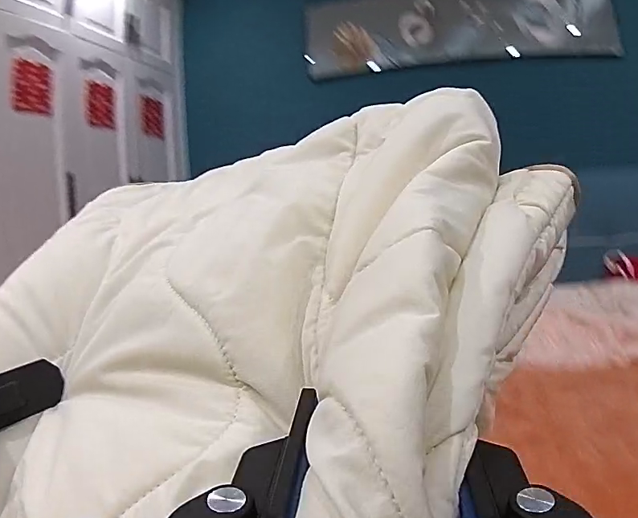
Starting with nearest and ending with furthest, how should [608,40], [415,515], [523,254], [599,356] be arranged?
[415,515] < [523,254] < [599,356] < [608,40]

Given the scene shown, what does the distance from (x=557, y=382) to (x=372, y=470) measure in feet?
4.261

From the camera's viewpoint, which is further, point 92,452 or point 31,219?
point 31,219

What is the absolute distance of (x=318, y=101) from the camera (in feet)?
6.995

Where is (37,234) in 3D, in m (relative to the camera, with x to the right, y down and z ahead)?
(-0.902, -0.088, 1.399)

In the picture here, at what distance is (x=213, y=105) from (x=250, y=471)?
2357 mm

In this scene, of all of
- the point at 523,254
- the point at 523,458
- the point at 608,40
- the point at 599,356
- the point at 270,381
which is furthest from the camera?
the point at 608,40

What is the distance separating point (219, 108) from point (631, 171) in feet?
6.074

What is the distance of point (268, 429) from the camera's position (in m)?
0.127

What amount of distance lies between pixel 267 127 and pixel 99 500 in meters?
2.189

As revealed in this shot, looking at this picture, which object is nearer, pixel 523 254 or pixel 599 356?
pixel 523 254

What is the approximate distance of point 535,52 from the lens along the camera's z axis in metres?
1.886

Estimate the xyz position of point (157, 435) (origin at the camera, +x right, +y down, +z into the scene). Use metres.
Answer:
(-0.048, 0.050, 0.133)

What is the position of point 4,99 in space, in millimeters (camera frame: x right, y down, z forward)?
(-973, -488, 1240)

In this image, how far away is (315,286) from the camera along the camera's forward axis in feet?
0.459

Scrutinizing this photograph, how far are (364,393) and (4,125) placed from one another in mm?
1577

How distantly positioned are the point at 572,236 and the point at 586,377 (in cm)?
72.3

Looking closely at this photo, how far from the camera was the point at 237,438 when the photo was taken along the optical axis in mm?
126

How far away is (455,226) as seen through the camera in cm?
11.3

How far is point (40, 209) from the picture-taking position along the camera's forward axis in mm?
1413

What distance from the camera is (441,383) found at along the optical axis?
0.307 feet

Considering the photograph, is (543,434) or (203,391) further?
(543,434)

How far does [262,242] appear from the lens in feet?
0.500
